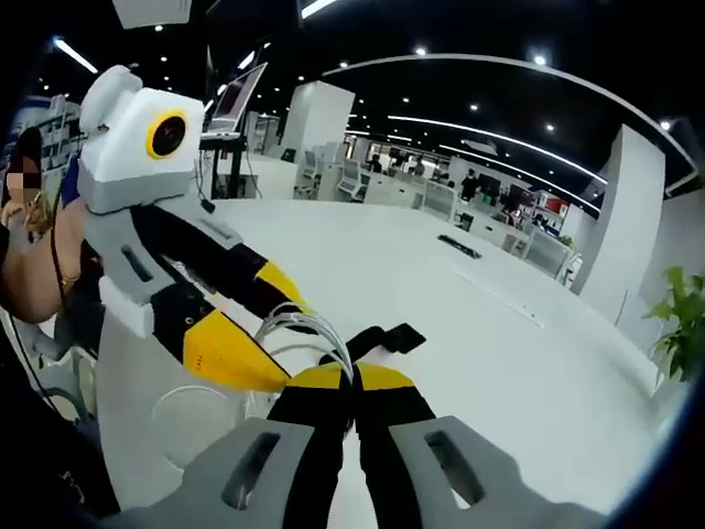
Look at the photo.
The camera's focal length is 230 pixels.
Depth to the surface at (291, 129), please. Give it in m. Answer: Roughly 4.033 metres.
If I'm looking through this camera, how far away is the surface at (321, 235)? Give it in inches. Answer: About 18.9 inches from the camera.
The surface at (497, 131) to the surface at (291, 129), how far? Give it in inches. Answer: Approximately 163.1 inches.
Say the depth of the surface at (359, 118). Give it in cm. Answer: I'd estimate 474.6 centimetres.
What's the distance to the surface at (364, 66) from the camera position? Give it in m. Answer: The depth is 2.955 metres.
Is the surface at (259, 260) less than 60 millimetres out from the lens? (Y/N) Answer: N
